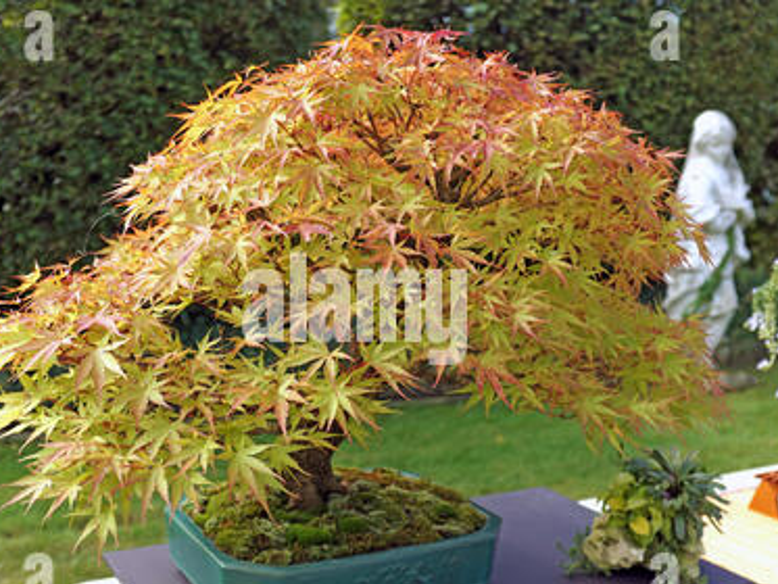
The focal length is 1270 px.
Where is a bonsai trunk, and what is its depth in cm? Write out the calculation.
Pixel: (313, 478)
Opposite edges: (307, 509), (320, 447)
Size in the image = sqrt((320 - 307)**2 + (509 - 447)**2) = 63 px
Real size ~ 7.0 cm
Distance from the camera = focal length * real size / size in the image = 1270 * 7.0 / 63 = 141.1 cm
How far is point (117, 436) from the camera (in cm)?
119.1
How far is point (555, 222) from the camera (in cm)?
127.3
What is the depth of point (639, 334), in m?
1.349
